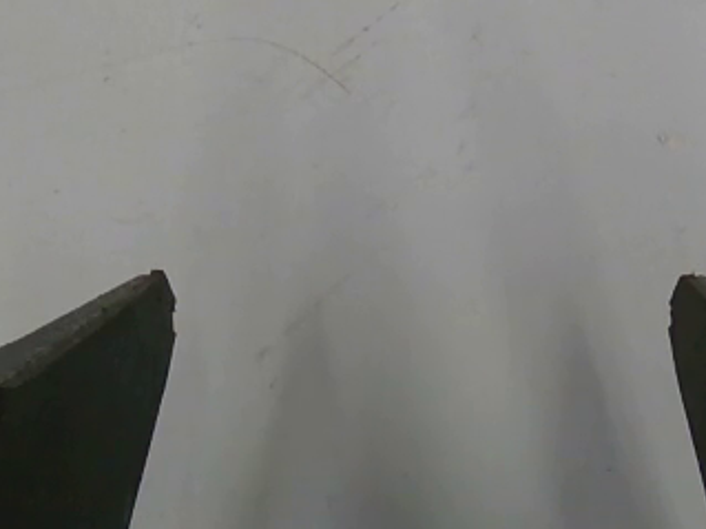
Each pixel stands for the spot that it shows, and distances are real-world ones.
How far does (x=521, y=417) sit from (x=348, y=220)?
6.9cm

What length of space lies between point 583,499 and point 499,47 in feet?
0.425

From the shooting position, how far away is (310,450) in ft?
0.692

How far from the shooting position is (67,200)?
0.249 metres

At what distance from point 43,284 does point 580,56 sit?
16.3cm

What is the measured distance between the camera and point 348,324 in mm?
222

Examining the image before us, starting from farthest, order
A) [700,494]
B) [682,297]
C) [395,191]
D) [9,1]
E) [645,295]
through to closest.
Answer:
[9,1], [395,191], [645,295], [700,494], [682,297]

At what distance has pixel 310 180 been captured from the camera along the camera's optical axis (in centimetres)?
24.1

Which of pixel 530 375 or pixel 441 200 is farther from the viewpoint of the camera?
pixel 441 200

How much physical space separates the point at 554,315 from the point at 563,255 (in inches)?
0.66

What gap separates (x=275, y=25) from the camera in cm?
26.5

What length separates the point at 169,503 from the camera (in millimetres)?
211

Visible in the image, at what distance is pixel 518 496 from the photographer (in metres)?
0.199

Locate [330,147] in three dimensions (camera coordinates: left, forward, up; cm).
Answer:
(0.6, 24.4, 3.3)

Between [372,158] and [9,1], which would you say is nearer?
[372,158]

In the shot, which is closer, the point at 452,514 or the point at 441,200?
the point at 452,514

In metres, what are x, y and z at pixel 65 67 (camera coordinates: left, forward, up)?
(0.088, 0.269, 0.061)

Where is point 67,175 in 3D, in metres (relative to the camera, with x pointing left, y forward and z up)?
(0.081, 0.252, 0.026)

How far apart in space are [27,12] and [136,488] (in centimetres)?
19.5

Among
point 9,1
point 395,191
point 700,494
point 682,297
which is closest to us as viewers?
point 682,297

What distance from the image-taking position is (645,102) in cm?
23.6

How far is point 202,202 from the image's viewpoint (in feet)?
0.796

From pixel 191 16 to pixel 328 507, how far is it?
156 mm
